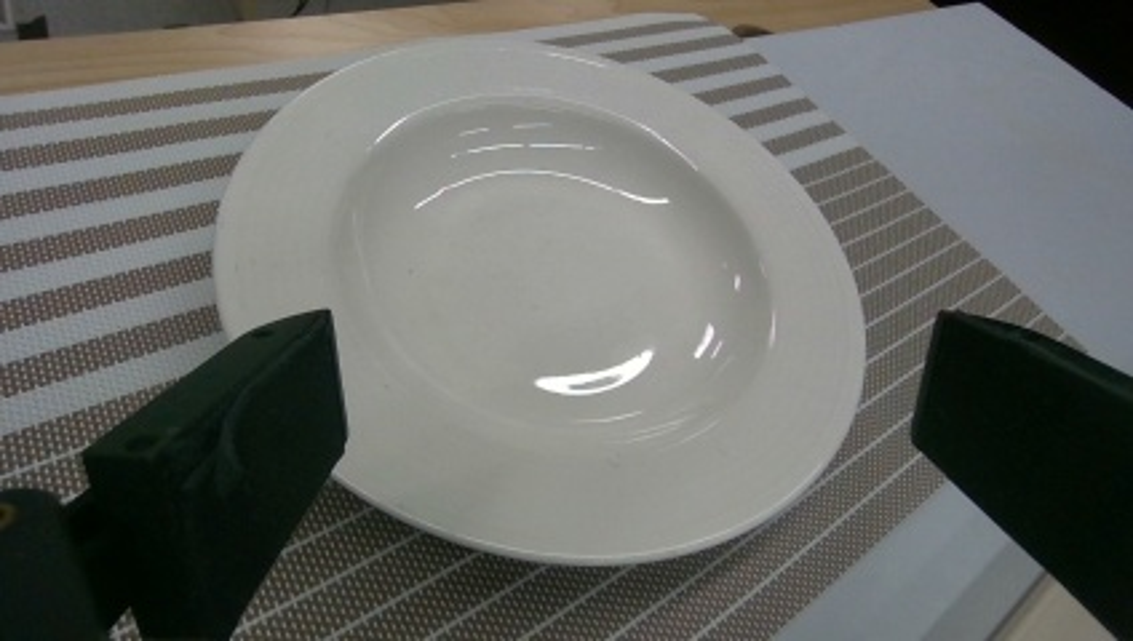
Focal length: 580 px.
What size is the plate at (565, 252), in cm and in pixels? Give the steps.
Physical span ~ 20.0 cm
Edges: (226, 199), (852, 408)
Span in pixels = sqrt((852 - 226)**2 + (408 - 199)**2) = 660 px
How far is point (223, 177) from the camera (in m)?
0.219
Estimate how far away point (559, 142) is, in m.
0.246
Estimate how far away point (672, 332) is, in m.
0.217
